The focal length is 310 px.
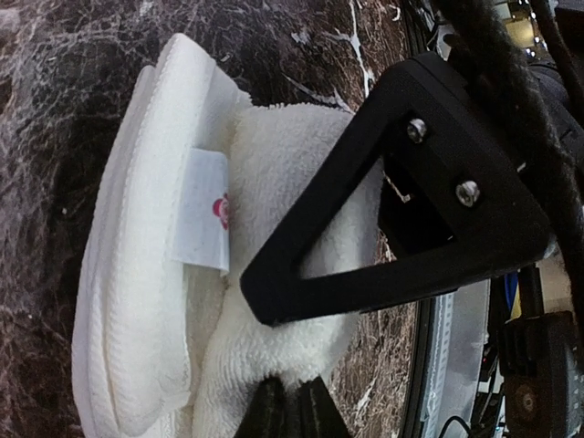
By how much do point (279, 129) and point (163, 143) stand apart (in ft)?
0.126

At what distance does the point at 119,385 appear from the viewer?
0.203 ft

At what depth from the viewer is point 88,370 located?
6.2 cm

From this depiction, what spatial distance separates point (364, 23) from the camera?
0.730 feet

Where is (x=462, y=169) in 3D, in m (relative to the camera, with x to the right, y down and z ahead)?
(0.044, -0.013, 0.069)

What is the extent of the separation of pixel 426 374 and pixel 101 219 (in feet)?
1.064

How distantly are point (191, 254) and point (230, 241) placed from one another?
0.67 inches

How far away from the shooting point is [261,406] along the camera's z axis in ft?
0.229

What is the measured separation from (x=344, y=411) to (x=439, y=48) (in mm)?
518

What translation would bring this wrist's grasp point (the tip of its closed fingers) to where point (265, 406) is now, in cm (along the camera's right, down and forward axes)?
(-0.7, -0.7, -2.3)

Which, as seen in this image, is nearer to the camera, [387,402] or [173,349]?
[173,349]

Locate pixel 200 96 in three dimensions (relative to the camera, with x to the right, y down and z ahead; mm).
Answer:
(-24, -36, 83)

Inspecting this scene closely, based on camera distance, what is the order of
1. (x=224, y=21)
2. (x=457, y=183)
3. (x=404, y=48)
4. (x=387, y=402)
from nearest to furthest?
(x=457, y=183) < (x=224, y=21) < (x=387, y=402) < (x=404, y=48)

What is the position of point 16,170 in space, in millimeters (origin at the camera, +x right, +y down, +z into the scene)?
(-73, -14, 63)

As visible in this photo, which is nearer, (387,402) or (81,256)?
(81,256)

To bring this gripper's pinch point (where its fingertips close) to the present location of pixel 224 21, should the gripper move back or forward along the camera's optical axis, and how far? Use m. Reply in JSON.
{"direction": "forward", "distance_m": 0.026}

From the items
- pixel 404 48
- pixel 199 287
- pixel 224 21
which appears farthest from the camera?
pixel 404 48

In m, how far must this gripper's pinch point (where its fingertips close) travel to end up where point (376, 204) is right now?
0.064

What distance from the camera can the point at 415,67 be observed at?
76 millimetres

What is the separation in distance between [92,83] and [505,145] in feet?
0.398

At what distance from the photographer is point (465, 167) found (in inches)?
2.68

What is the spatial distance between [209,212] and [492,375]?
0.898 meters

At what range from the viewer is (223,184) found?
0.296 ft

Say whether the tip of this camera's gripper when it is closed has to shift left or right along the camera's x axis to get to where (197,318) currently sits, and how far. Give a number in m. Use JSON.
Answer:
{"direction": "left", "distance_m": 0.029}

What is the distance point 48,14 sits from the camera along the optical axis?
65 millimetres

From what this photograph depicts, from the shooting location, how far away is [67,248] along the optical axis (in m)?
0.074

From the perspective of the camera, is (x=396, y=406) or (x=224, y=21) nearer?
(x=224, y=21)
